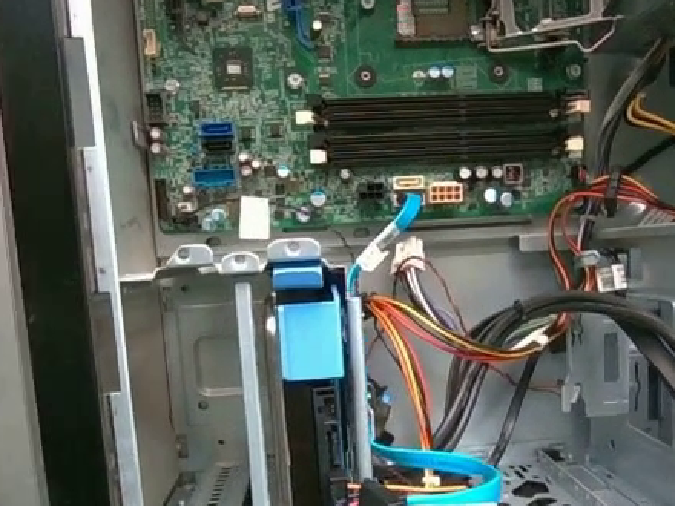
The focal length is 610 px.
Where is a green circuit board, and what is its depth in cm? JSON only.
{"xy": [233, 65], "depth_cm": 32.7}
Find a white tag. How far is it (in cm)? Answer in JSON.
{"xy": [255, 209], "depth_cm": 28.7}
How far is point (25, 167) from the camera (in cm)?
17.7
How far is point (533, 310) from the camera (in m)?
0.31
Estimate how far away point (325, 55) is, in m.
0.33
